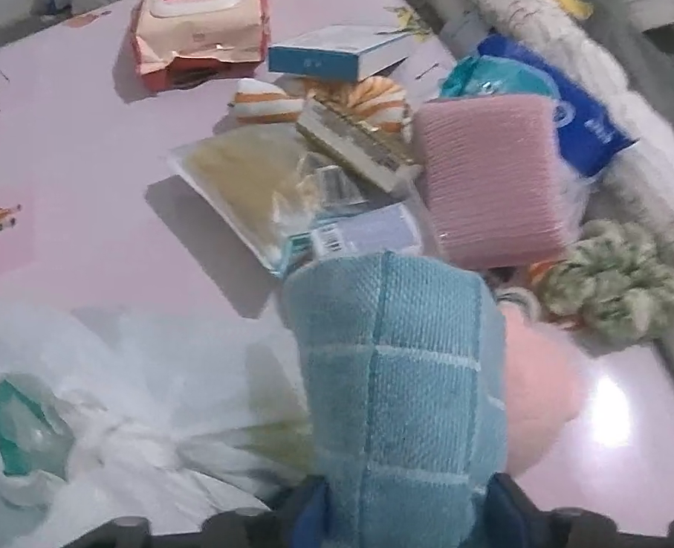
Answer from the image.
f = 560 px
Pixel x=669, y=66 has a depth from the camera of 0.402 m.
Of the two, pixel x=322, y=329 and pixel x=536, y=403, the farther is pixel x=536, y=403.
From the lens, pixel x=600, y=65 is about 0.370 m away.
